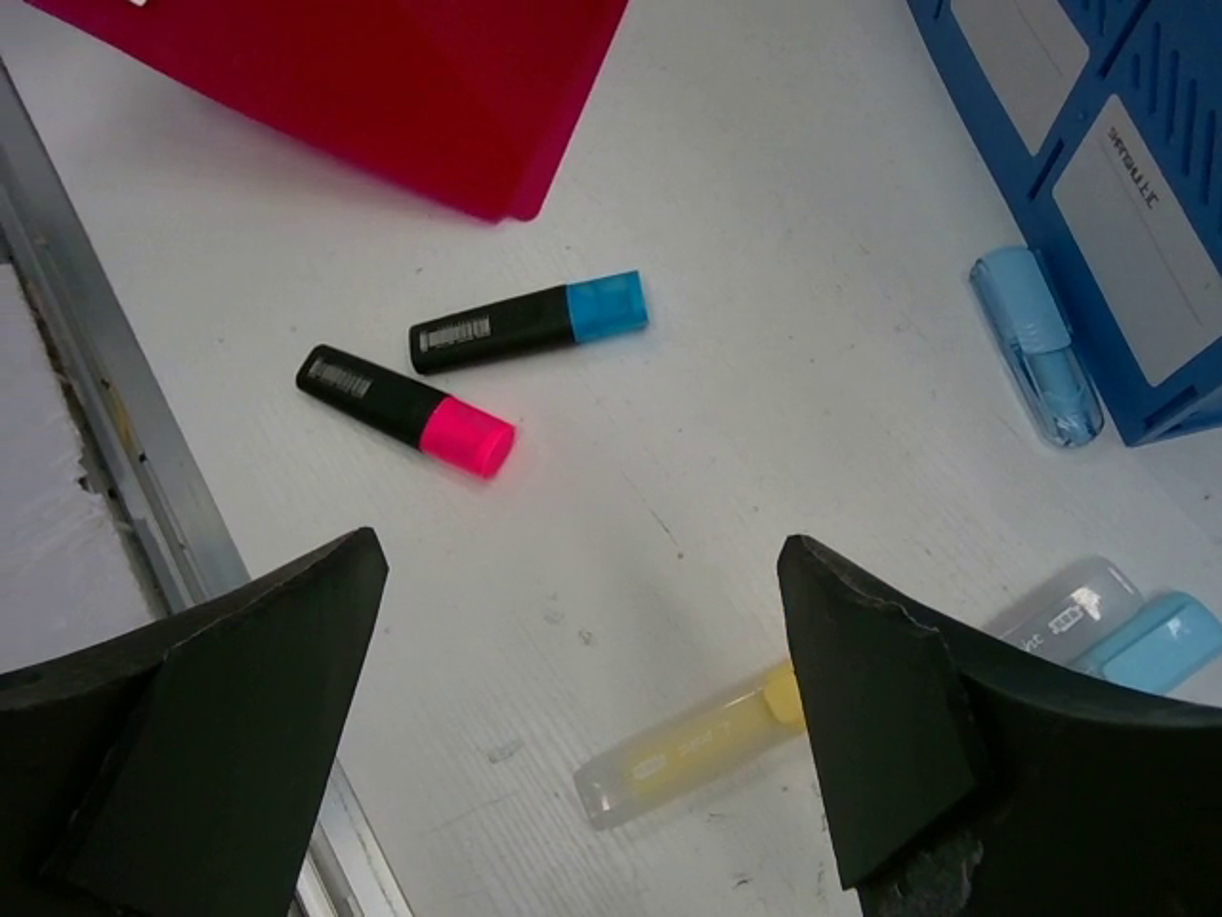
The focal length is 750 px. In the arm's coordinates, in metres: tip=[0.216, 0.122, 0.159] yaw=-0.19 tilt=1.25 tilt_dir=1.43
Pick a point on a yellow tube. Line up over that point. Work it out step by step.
Yellow tube: at (697, 749)
Spot straight below the gripper: (644, 646)
Gap right in the image ≈ 0.019 m
Gap up in the image ≈ -0.037 m
Image right, in the arm's axes = (cos(yaw), sin(yaw)) = (cos(-0.19), sin(-0.19)) = (0.982, -0.189)
Image up, in the arm's axes = (-sin(yaw), cos(yaw)) = (0.189, 0.982)
Move = gap right × image right + gap up × image up = 0.019 × (0.982, -0.189) + (-0.037) × (0.189, 0.982) = (0.012, -0.040) m
Goal = tip + move = (0.216, 0.122) + (0.012, -0.040) = (0.228, 0.082) m
Length of the move = √(0.012² + (-0.040)²) = 0.042 m
Lined up before the move (within 0.02 m)? 0.042 ≥ 0.02, so no
